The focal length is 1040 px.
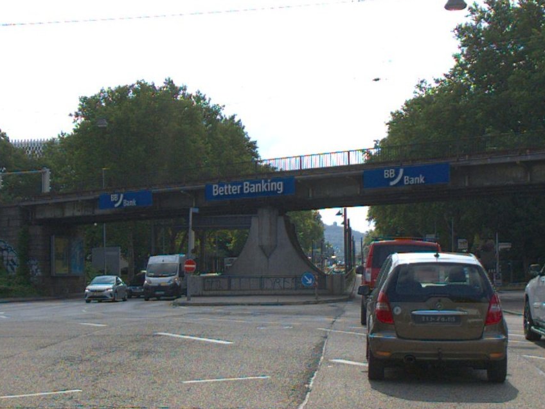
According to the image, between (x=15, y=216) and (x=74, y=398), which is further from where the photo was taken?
(x=15, y=216)

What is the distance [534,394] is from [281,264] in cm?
4703

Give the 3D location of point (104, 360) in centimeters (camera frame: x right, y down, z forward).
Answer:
(-269, 237, 1638)

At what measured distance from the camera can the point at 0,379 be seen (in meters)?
14.1

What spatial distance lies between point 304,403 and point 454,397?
1961 mm

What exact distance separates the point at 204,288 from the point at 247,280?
2.94m

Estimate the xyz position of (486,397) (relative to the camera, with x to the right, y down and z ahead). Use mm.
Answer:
(2592, 2229, 12635)

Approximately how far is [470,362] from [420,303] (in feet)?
3.07

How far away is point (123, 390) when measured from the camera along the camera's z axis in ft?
42.4

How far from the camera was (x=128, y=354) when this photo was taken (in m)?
17.4

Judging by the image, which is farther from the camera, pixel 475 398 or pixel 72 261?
pixel 72 261

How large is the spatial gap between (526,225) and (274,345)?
201 ft

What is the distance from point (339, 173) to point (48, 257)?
26950 millimetres

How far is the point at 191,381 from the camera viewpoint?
1384 centimetres

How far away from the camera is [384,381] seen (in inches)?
550

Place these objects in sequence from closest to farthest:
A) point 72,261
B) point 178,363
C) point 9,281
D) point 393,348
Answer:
point 393,348, point 178,363, point 9,281, point 72,261

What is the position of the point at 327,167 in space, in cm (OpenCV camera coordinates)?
(296, -190, 5689)

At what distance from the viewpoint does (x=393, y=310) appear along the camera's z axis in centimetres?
1345

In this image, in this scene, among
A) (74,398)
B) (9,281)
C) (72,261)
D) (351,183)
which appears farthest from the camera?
(72,261)

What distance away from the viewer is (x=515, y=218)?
259 ft

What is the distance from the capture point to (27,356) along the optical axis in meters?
17.1

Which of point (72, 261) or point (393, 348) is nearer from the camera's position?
point (393, 348)

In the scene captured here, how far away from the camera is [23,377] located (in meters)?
14.3
